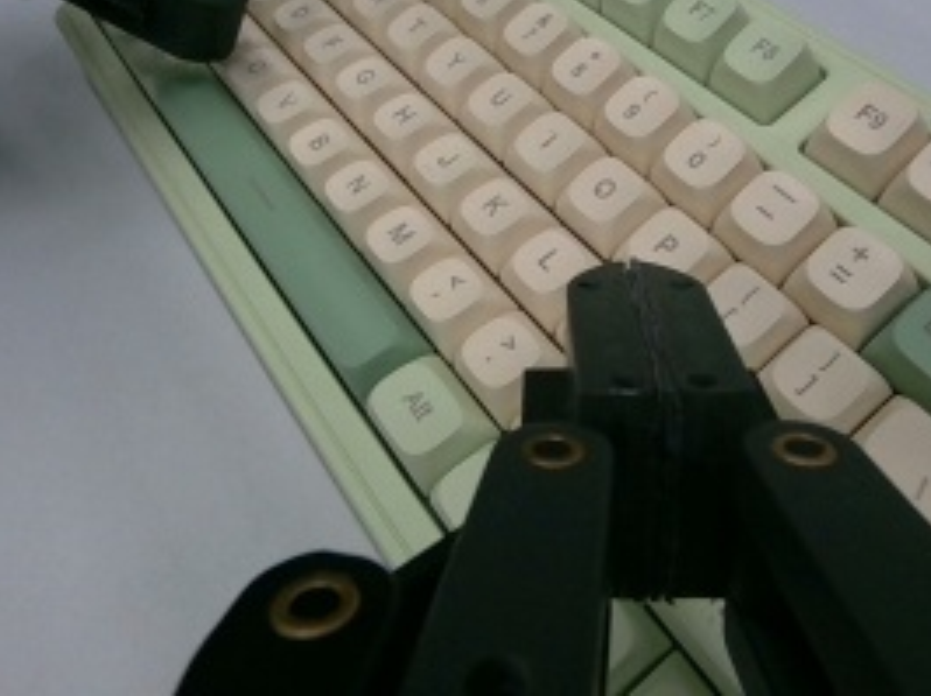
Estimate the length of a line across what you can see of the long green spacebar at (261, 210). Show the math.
Real size ≈ 1.7 cm
Opposite edges: (238, 226), (299, 184)
Size in pixels = √((299 - 238)² + (226 - 184)²) = 74 px
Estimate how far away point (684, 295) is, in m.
0.098
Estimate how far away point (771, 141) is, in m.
0.161
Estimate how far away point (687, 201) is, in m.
0.155
